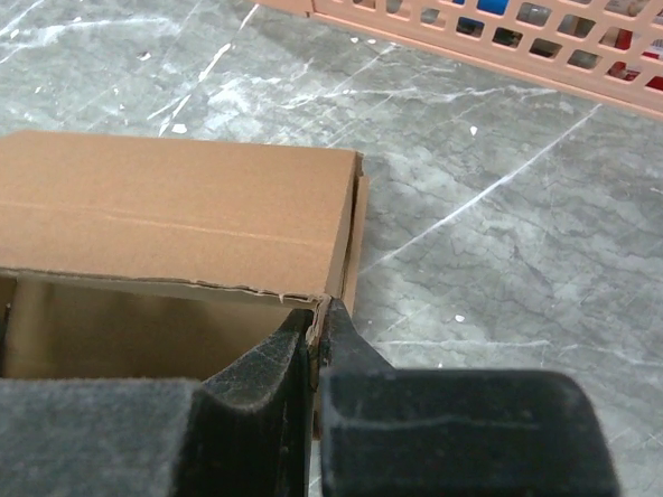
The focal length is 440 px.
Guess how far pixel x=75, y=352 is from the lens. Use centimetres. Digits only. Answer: 25
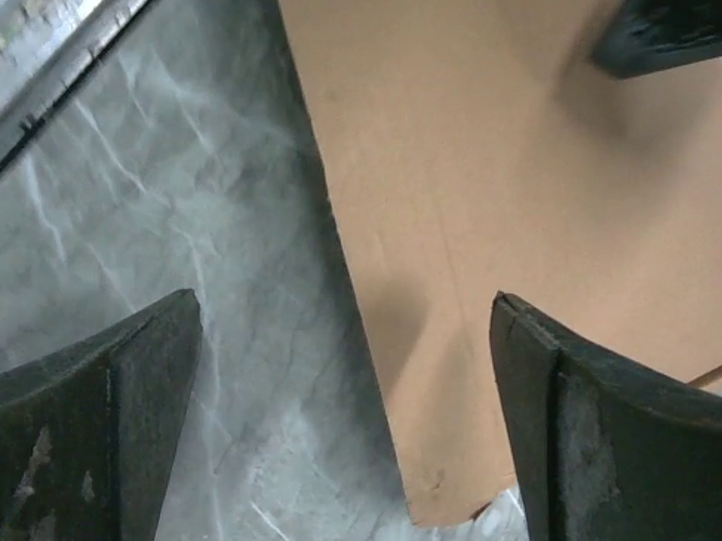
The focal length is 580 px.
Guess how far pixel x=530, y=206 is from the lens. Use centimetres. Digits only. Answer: 18
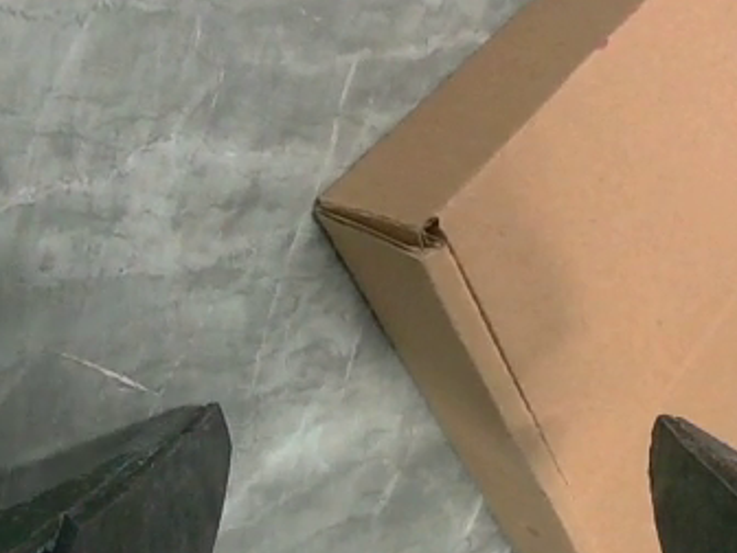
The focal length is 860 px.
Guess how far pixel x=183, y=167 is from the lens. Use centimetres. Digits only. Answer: 14
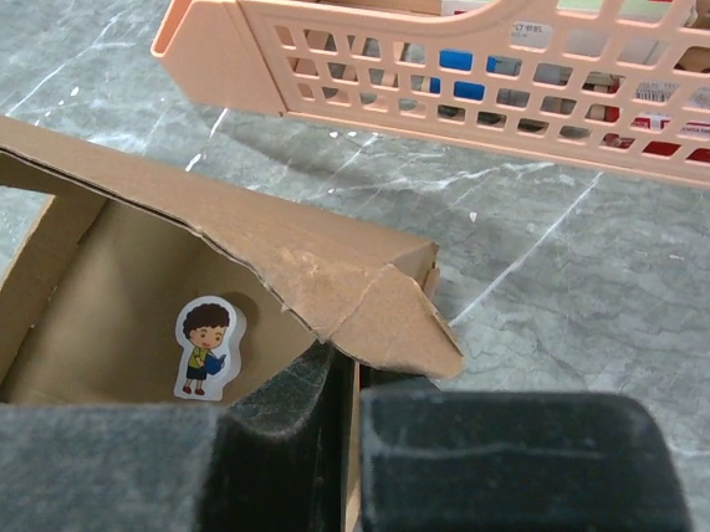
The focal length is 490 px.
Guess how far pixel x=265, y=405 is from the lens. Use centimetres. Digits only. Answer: 8
